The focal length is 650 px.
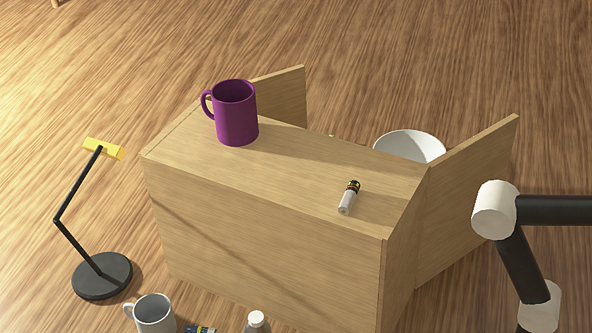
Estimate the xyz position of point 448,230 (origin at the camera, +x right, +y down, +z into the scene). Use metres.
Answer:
(0.323, 0.135, 1.368)

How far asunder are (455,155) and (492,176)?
18.6cm

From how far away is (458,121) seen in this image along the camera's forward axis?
187.3 centimetres

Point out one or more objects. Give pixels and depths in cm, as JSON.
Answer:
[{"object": "mug", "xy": [152, 313], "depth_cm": 138.5}, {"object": "battery", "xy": [349, 197], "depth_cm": 110.6}]

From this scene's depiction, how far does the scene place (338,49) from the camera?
7.219 ft

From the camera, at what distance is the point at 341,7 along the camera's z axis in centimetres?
242.5

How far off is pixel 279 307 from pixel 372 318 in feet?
0.736

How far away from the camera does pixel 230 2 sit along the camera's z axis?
98.13 inches

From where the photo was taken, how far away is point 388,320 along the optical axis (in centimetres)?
126.9

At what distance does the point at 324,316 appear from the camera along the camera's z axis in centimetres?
127.8

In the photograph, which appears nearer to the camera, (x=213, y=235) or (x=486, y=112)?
(x=213, y=235)

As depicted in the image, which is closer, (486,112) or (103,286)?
(103,286)

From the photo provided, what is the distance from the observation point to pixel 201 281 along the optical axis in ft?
4.687

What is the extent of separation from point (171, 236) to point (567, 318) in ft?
2.782

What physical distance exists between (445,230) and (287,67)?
37.73 inches

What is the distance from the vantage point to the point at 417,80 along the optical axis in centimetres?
204.0

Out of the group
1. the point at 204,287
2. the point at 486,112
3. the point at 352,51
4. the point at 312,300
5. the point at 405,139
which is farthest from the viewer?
the point at 352,51

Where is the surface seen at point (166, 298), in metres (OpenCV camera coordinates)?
(-0.268, 0.272, 1.340)
